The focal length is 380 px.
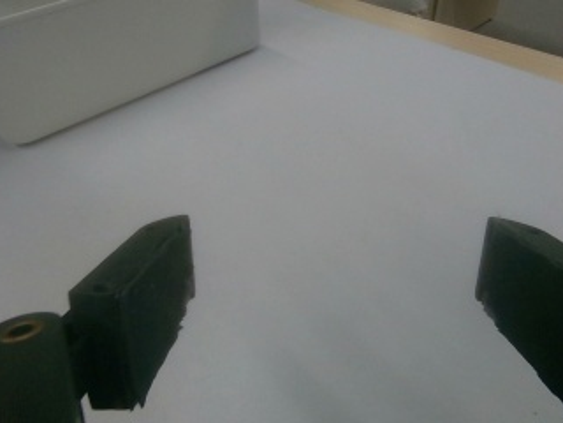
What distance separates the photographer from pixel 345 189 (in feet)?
0.844

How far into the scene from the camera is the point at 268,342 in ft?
0.620

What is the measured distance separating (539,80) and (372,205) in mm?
215

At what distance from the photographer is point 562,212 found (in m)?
0.222

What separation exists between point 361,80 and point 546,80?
16.0 cm

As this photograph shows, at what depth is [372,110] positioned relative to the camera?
0.318 m

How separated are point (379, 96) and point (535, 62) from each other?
19.1cm

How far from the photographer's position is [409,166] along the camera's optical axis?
26.6 centimetres

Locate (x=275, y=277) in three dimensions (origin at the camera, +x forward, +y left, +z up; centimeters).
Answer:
(21.5, 0.3, -3.7)

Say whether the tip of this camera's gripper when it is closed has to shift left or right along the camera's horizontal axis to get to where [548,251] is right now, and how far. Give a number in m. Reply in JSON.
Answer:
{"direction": "right", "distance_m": 0.040}

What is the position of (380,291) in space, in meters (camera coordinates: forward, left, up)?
(0.200, -0.053, -0.042)

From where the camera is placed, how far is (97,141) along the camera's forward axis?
0.324 meters

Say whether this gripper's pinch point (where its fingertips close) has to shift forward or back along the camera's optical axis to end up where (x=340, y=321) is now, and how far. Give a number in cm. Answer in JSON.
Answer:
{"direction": "forward", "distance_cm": 8.0}

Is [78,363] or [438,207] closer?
[78,363]

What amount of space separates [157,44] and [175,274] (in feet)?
1.039

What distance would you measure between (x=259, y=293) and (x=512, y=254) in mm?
146

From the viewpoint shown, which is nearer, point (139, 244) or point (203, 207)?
point (139, 244)

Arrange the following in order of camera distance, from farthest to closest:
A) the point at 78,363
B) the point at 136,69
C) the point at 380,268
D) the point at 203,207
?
1. the point at 136,69
2. the point at 203,207
3. the point at 380,268
4. the point at 78,363

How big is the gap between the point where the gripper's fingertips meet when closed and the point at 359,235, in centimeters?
12.2

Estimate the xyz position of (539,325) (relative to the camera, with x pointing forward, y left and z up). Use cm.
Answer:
(7.4, -5.2, -2.3)

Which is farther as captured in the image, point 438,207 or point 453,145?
point 453,145

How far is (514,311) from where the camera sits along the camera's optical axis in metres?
0.081

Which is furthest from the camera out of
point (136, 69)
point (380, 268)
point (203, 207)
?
point (136, 69)

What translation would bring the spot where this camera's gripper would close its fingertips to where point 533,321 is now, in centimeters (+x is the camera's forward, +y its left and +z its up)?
(-3.6, -3.8, -1.6)

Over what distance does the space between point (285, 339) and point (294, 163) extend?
13.5 centimetres

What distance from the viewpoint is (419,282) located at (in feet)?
0.661

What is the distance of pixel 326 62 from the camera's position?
0.382m
